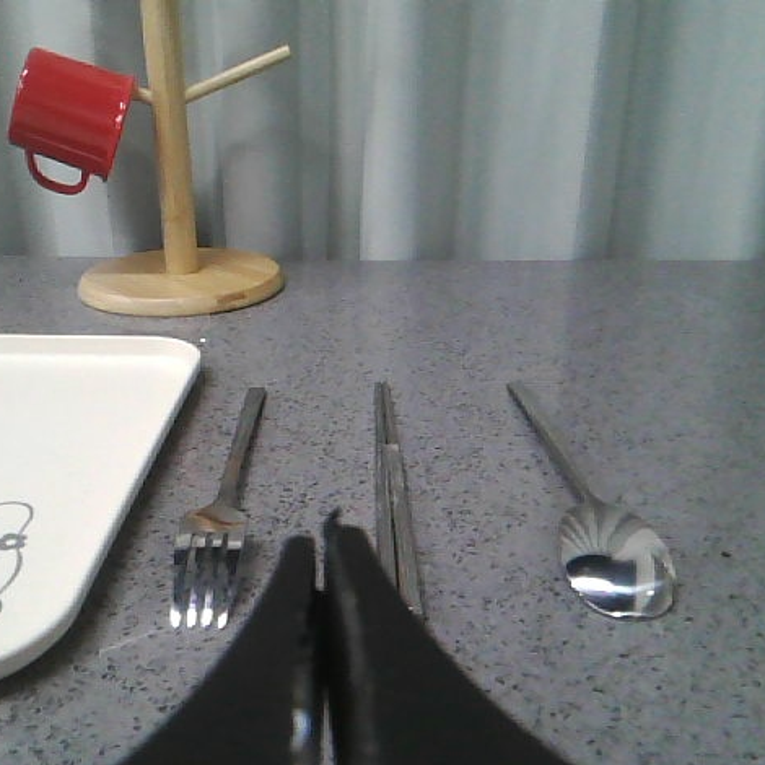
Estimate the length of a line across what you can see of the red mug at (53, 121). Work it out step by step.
Actual size ~ 6.7 cm
Edges: (11, 109), (117, 141)
Size in the image = sqrt((117 - 11)**2 + (141 - 109)**2) = 111 px
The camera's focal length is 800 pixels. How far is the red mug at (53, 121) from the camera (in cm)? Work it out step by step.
Distance from the camera = focal length * actual size / size in the image = 800 * 6.7 / 111 = 48.3 cm
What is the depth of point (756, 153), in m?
0.613
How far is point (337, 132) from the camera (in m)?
0.638
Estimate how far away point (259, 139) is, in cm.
63.2
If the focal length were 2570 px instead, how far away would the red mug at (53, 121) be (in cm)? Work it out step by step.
Distance from the camera = focal length * actual size / size in the image = 2570 * 6.7 / 111 = 155.1 cm
